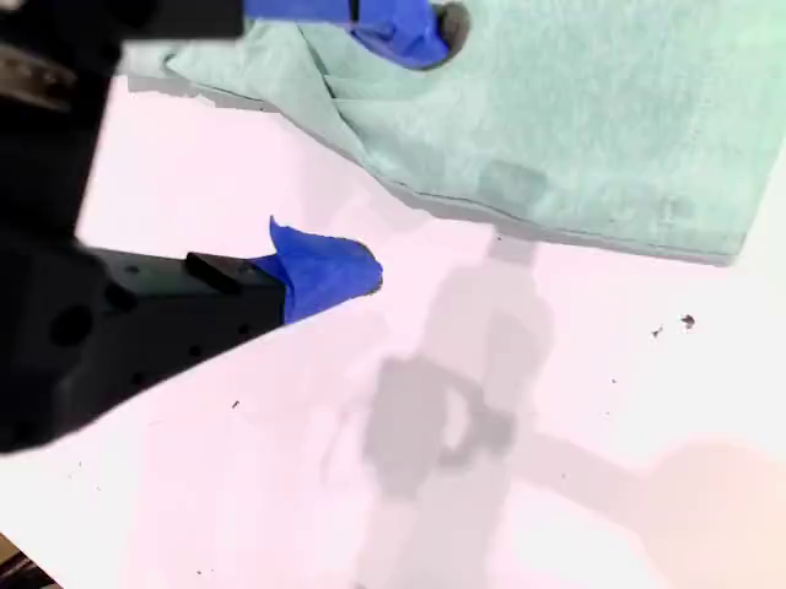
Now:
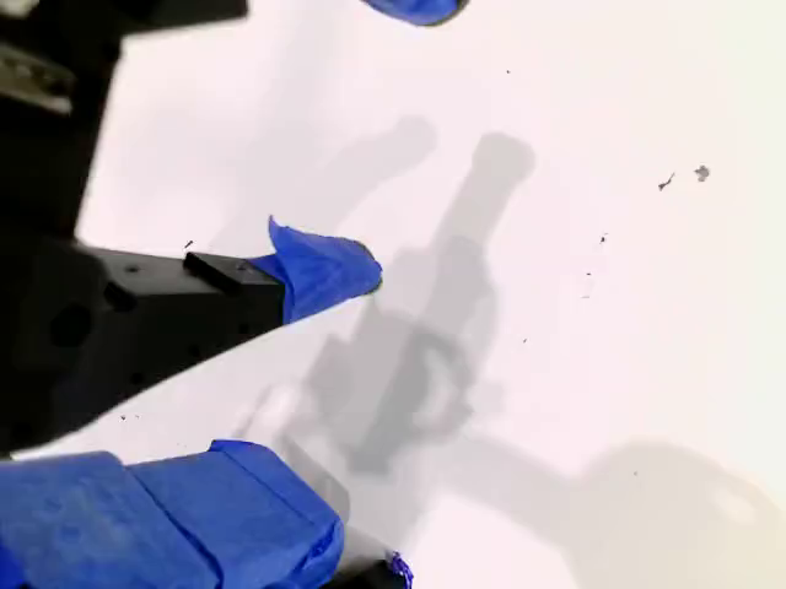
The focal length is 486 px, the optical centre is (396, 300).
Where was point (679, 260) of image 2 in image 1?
[687, 397]
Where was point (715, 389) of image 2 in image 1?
[750, 520]
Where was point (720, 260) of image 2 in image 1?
[725, 396]
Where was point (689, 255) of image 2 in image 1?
[695, 392]
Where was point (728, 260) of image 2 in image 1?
[733, 396]
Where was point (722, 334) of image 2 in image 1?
[743, 466]
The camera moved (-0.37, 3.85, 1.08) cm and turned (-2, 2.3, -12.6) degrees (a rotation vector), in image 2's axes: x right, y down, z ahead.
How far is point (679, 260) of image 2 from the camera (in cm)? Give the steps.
In image 1: (687, 397)
Lens distortion: small
Corrected for the turn = (687, 397) rotated by (2, -2.3, 12.6) degrees = (634, 435)
Parallax in y = 435 - 260 = 175 px
Pixels from centre = 435 - 300 = 135 px
Depth = (focal length * move down - pixels from centre * move ahead) / parallax = (486 * 3.85 - 135 * 1.08) / 175 = (1871.1 - 145.8) / 175 = 1725.3 / 175 = 9.9 cm
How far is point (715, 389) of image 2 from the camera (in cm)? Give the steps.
In image 1: (750, 520)
Lens distortion: small
Corrected for the turn = (750, 520) rotated by (2, -2.3, 12.6) degrees = (664, 561)
Parallax in y = 561 - 389 = 172 px
Pixels from centre = 561 - 300 = 261 px
Depth = (focal length * move down - pixels from centre * move ahead) / parallax = (486 * 3.85 - 261 * 1.08) / 172 = (1871.1 - 281.88) / 172 = 1589.22 / 172 = 9.2 cm
